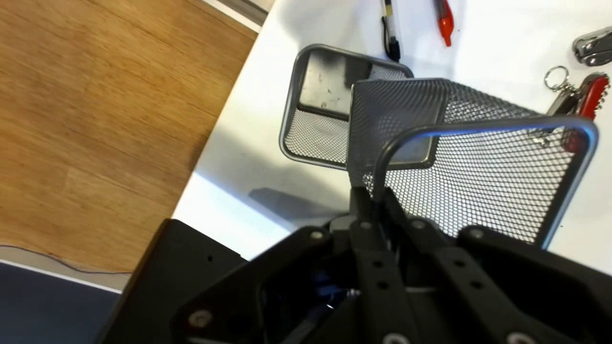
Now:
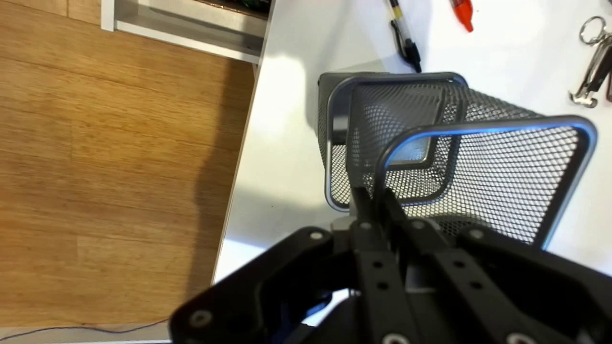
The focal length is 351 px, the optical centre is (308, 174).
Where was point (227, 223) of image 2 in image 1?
[199, 158]
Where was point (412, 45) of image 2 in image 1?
[396, 43]
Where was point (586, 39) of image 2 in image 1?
[549, 84]
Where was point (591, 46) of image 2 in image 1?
[554, 91]
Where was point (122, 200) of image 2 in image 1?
[120, 144]
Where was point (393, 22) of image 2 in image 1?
[383, 18]
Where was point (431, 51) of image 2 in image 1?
[412, 54]
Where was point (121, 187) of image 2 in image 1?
[124, 132]
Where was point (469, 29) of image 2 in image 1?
[448, 44]
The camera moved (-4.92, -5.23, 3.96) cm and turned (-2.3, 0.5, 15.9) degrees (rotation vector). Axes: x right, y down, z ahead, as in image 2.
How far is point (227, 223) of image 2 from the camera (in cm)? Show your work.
In image 1: (199, 158)
Lens distortion: small
With the camera's turn undone = (199, 158) rotated by (2.3, -0.5, -15.9) degrees = (193, 175)
Shift in y = 175 - 223 = -48 px
Pixels from centre = 175 - 174 = 1 px
Depth = (focal length * move down - pixels from centre * move ahead) / shift = (351 * (-5.23) - 1 * 3.96) / (-48) = (-1835.73 - 3.96) / (-48) = -1839.69 / (-48) = 38.3 cm
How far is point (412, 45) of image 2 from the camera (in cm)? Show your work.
In image 1: (396, 43)
Lens distortion: small
With the camera's turn undone = (396, 43) rotated by (2.3, -0.5, -15.9) degrees = (352, 8)
Shift in x = 352 - 412 = -60 px
Pixels from centre = 352 - 308 = 44 px
Depth = (focal length * move right - pixels from centre * move ahead) / shift = (351 * (-4.92) - 44 * 3.96) / (-60) = (-1726.92 - 174.24) / (-60) = -1901.16 / (-60) = 31.7 cm
